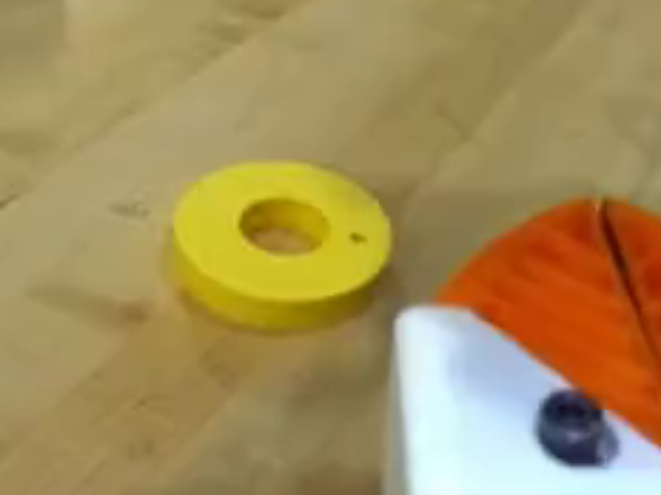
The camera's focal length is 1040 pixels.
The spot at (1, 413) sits 35.6 centimeters from the camera.
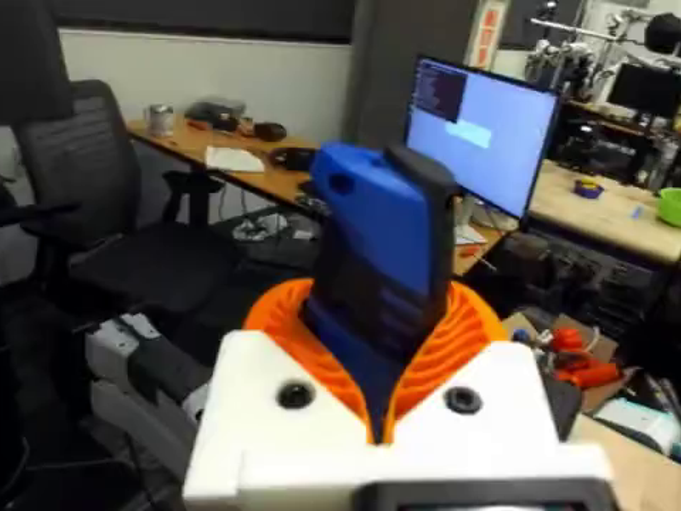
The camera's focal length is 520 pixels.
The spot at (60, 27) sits 199.3 centimeters from the camera.
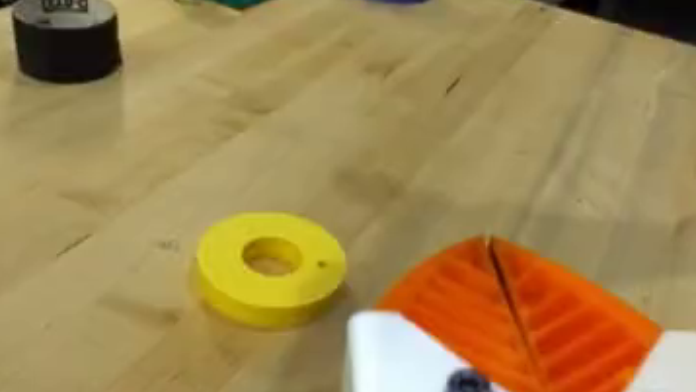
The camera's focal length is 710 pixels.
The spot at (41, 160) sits 49.3 centimeters from the camera.
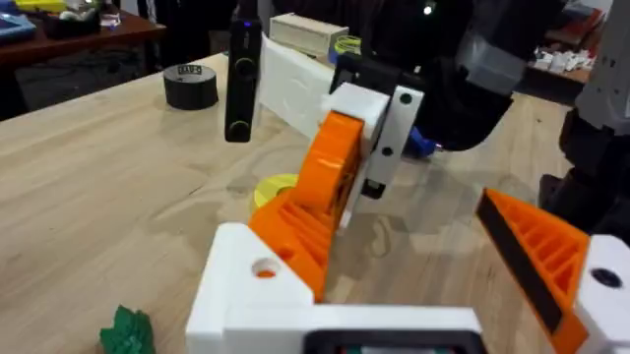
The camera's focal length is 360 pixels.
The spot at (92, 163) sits 45.5 centimeters from the camera.
